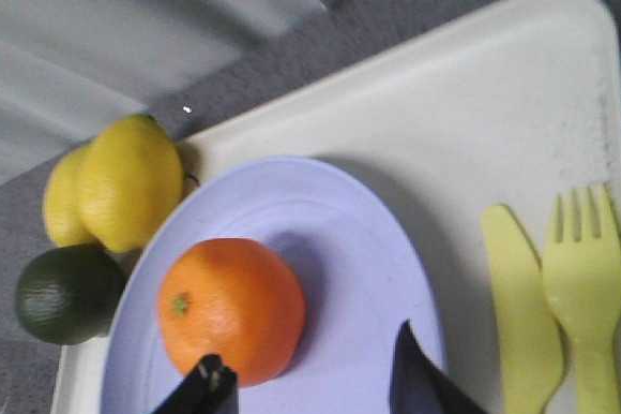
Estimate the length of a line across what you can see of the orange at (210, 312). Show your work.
Actual size ≈ 6.9 cm
Edges: (157, 312), (304, 312)
Size in the image = 304 − 157 = 147 px
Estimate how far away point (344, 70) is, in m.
0.300
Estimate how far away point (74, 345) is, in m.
0.397
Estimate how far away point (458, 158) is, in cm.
23.5
